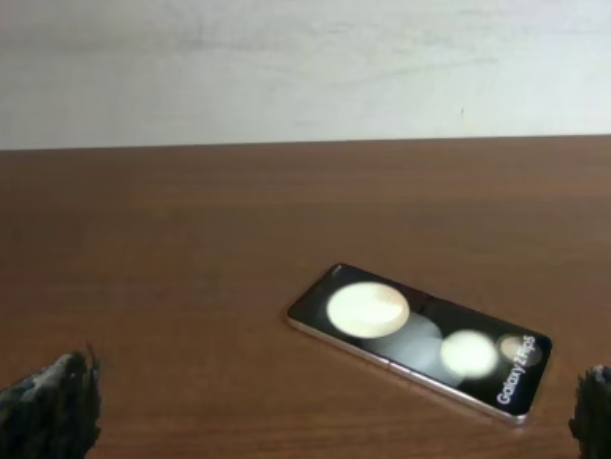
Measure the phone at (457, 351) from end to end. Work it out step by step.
Physical size ≈ 16.7 cm
Edges: (305, 293), (539, 383)
Apparent size = √((539 - 305)² + (383 - 293)²) = 251 px
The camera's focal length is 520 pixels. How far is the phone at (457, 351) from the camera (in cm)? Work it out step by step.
Distance from the camera = focal length × physical size / apparent size = 520 × 16.7 / 251 = 34.6 cm
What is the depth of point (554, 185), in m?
0.52
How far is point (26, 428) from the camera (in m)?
0.07
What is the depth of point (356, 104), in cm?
60.4
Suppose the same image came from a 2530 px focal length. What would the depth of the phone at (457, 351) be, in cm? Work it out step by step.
Distance from the camera = focal length × physical size / apparent size = 2530 × 16.7 / 251 = 168.3 cm
